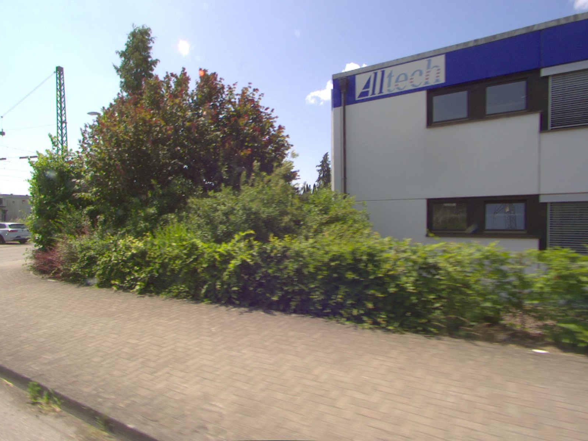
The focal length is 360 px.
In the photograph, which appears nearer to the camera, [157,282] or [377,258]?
[377,258]

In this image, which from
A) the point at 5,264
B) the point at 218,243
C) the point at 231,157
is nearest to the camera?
the point at 218,243

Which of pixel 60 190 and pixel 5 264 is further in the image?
pixel 5 264

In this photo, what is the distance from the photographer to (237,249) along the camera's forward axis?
629cm

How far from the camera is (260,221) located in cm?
650

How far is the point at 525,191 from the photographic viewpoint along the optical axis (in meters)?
9.14

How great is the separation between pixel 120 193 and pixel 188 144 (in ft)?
7.52

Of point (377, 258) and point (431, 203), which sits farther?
point (431, 203)

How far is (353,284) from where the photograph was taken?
15.7 ft

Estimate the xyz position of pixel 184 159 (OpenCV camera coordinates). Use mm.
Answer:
(-2829, -1504, 9150)

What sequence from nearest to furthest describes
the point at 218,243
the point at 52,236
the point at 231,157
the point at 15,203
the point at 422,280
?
the point at 422,280
the point at 218,243
the point at 231,157
the point at 52,236
the point at 15,203

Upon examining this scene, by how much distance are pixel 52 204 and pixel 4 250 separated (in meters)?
12.9

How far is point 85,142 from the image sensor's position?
29.1ft

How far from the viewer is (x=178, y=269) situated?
6.34 m

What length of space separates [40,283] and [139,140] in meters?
3.93

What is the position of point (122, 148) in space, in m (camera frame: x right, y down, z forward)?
(-4.15, -1.67, 8.55)

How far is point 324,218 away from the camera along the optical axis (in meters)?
7.88

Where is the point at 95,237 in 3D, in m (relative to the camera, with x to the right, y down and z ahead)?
(-4.65, 0.38, 8.20)

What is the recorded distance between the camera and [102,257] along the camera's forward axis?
6.98 metres

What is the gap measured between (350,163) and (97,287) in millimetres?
7720

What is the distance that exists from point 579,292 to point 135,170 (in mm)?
8374

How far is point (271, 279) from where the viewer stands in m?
5.42

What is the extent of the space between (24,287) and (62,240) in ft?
5.10
